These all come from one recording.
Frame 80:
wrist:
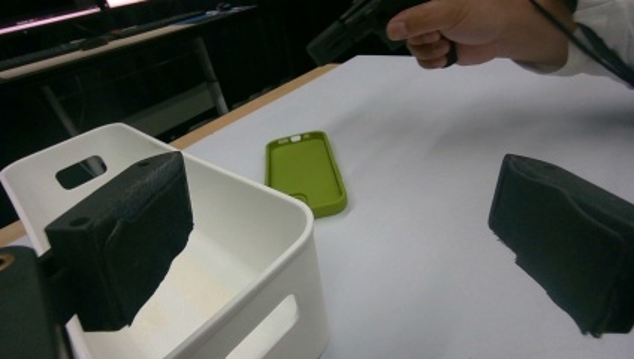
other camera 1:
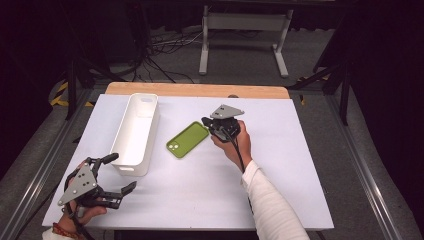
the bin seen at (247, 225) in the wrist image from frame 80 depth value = 20.1 centimetres.
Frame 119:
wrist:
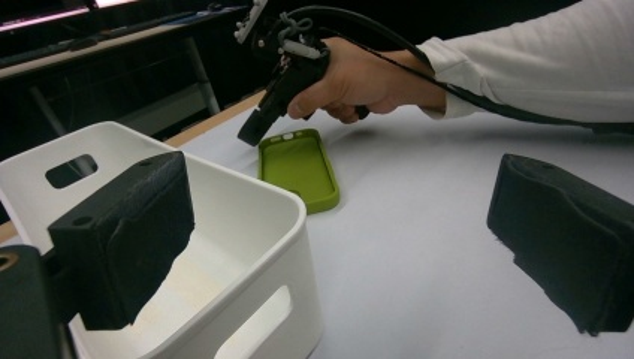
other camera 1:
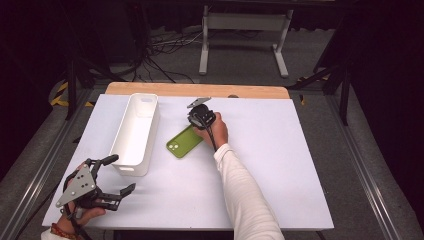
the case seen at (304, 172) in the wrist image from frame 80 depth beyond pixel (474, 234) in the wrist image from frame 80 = 11.0 centimetres.
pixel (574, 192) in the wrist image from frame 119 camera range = 6.8 centimetres.
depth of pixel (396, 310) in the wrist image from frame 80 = 20.5 centimetres.
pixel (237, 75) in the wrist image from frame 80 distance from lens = 246.4 centimetres.
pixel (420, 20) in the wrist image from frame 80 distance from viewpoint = 27.1 centimetres.
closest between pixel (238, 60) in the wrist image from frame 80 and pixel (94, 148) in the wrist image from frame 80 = Pixel (94, 148) in the wrist image from frame 80.
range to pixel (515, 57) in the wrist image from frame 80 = 30.8 centimetres.
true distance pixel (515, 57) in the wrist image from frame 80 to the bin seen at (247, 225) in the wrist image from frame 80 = 29.4 centimetres.
